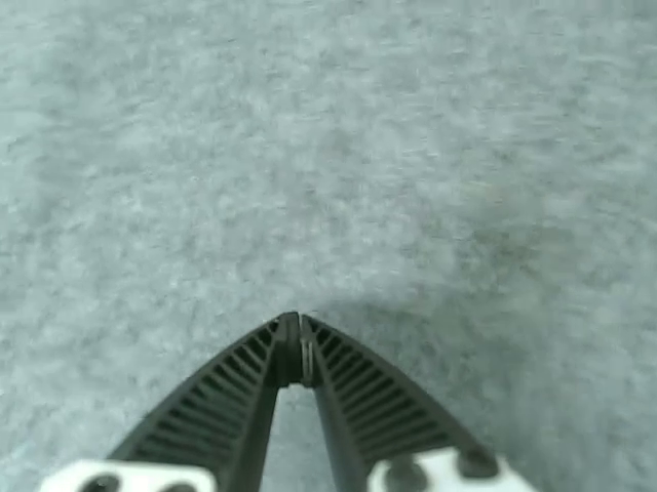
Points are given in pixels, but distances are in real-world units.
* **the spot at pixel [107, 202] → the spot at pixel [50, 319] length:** 4.8 cm
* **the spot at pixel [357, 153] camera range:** 18.8 cm
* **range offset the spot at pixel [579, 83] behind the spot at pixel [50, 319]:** 4.8 cm
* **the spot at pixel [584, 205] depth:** 17.4 cm
